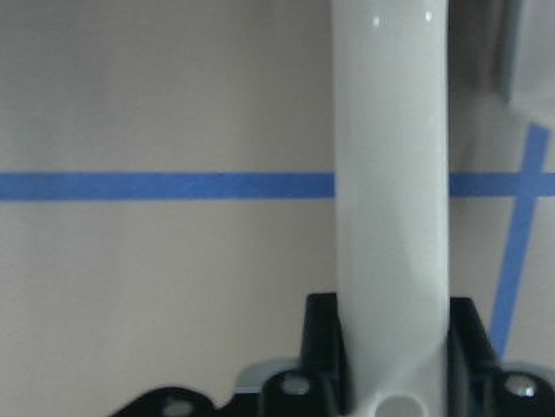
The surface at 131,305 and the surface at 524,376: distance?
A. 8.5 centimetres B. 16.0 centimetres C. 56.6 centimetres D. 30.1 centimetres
B
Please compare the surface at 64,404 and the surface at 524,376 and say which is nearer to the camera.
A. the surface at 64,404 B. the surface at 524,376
B
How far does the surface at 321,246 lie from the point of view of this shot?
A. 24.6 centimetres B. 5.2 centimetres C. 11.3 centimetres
A
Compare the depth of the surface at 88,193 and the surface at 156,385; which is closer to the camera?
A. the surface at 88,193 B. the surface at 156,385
A
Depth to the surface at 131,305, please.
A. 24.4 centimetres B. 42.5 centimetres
A
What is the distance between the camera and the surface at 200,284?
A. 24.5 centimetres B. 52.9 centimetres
A
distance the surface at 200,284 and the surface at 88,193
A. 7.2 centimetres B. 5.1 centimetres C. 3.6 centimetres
B
